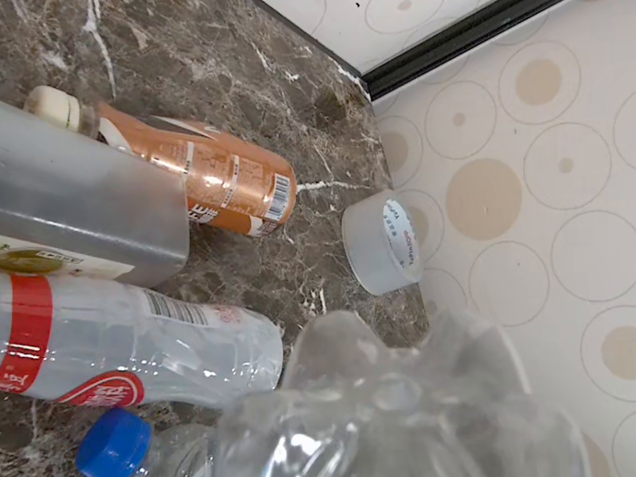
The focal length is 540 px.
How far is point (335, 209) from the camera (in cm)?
56.0
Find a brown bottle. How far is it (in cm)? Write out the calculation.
Position in the image: (239, 178)
Edges: (26, 99), (291, 211)
Size in the image = √((291 - 26)² + (211 - 99)²) = 288 px
True size ≈ 16.5 cm
Depth = focal length × true size / size in the image = 540 × 16.5 / 288 = 30.9 cm
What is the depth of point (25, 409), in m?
0.245
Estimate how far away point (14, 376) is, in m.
0.213
